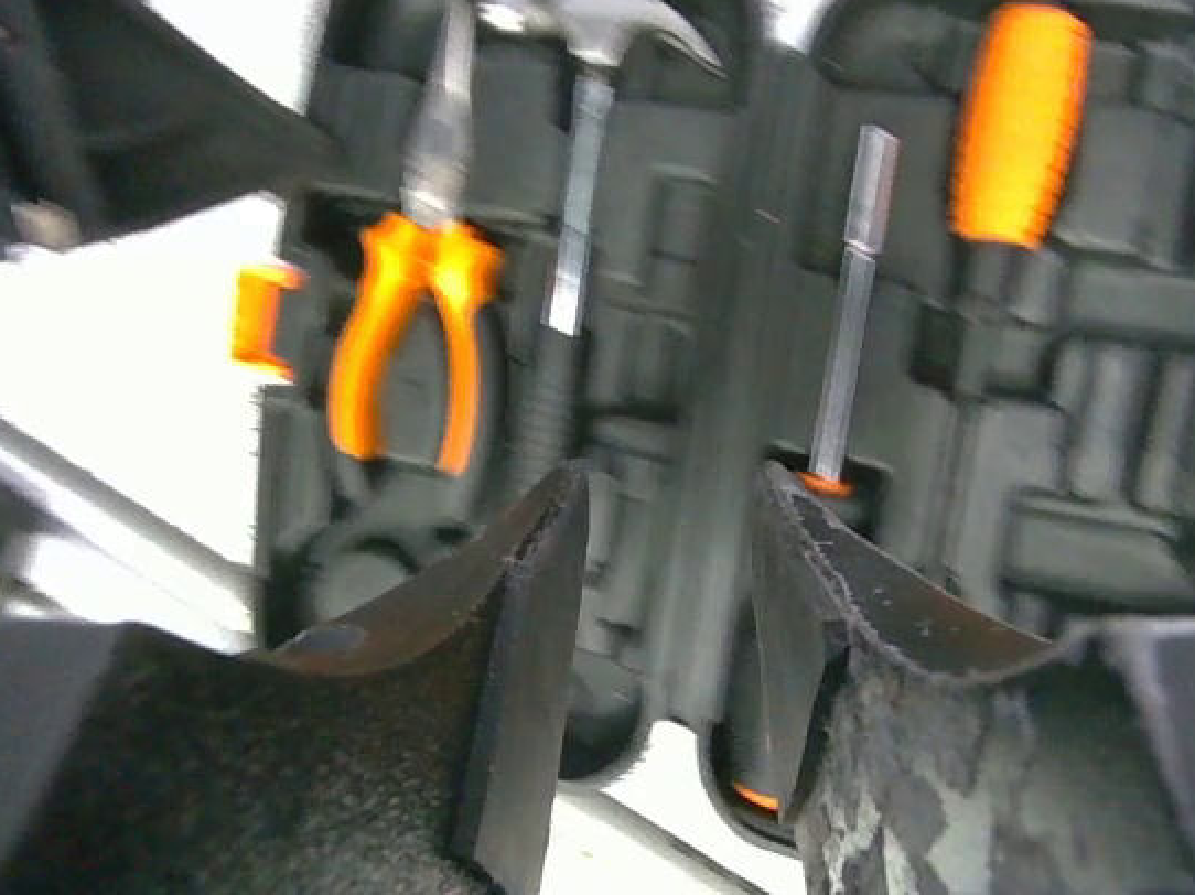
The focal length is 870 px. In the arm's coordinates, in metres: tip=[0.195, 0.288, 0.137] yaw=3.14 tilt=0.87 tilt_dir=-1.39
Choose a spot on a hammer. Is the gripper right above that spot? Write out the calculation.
Hammer: pixel (598, 14)
Going straight down, the gripper lands at: (748, 432)
Error right in the picture ≈ -0.041 m
Error up in the picture ≈ 0.120 m
Picture right, in the arm's axes = (cos(yaw), sin(yaw)) = (cos(3.14), sin(3.14)) = (-1.000, 0.002)
Picture up, in the arm's axes = (-sin(yaw), cos(yaw)) = (-0.002, -1.000)
Move = error right × picture right + error up × picture up = -0.041 × (-1.000, 0.002) + 0.120 × (-0.002, -1.000) = (0.041, -0.120) m
Goal = tip + move = (0.195, 0.288) + (0.041, -0.120) = (0.236, 0.168) m
Length of the move = √(0.041² + (-0.120)²) = 0.127 m
Lined up (within 0.02 m)? 0.127 ≥ 0.02, so no
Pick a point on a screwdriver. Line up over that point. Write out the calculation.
Screwdriver: pixel (876, 155)
Going straight down, the gripper lands at: (748, 432)
Error right in the picture ≈ 0.036 m
Error up in the picture ≈ 0.079 m
Picture right, in the arm's axes = (cos(yaw), sin(yaw)) = (cos(3.14), sin(3.14)) = (-1.000, 0.002)
Picture up, in the arm's axes = (-sin(yaw), cos(yaw)) = (-0.002, -1.000)
Move = error right × picture right + error up × picture up = 0.036 × (-1.000, 0.002) + 0.079 × (-0.002, -1.000) = (-0.036, -0.079) m
Goal = tip + move = (0.195, 0.288) + (-0.036, -0.079) = (0.159, 0.209) m
Length of the move = √((-0.036)² + (-0.079)²) = 0.087 m
Lined up already (within 0.02 m)? 0.087 ≥ 0.02, so no
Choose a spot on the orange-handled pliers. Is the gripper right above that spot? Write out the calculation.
Orange-handled pliers: pixel (422, 254)
Going straight down, the gripper lands at: (748, 432)
Error right in the picture ≈ -0.101 m
Error up in the picture ≈ 0.054 m
Picture right, in the arm's axes = (cos(yaw), sin(yaw)) = (cos(3.14), sin(3.14)) = (-1.000, 0.002)
Picture up, in the arm's axes = (-sin(yaw), cos(yaw)) = (-0.002, -1.000)
Move = error right × picture right + error up × picture up = -0.101 × (-1.000, 0.002) + 0.054 × (-0.002, -1.000) = (0.101, -0.054) m
Goal = tip + move = (0.195, 0.288) + (0.101, -0.054) = (0.296, 0.234) m
Length of the move = √(0.101² + (-0.054)²) = 0.115 m
Lined up (within 0.02 m)? 0.115 ≥ 0.02, so no
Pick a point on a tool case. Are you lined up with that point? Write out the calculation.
Tool case: pixel (1171, 327)
Going straight down, the gripper lands at: (748, 432)
Error right in the picture ≈ 0.114 m
Error up in the picture ≈ 0.029 m
Picture right, in the arm's axes = (cos(yaw), sin(yaw)) = (cos(3.14), sin(3.14)) = (-1.000, 0.002)
Picture up, in the arm's axes = (-sin(yaw), cos(yaw)) = (-0.002, -1.000)
Move = error right × picture right + error up × picture up = 0.114 × (-1.000, 0.002) + 0.029 × (-0.002, -1.000) = (-0.114, -0.029) m
Goal = tip + move = (0.195, 0.288) + (-0.114, -0.029) = (0.081, 0.259) m
Length of the move = √((-0.114)² + (-0.029)²) = 0.118 m
Lined up (within 0.02 m)? 0.118 ≥ 0.02, so no
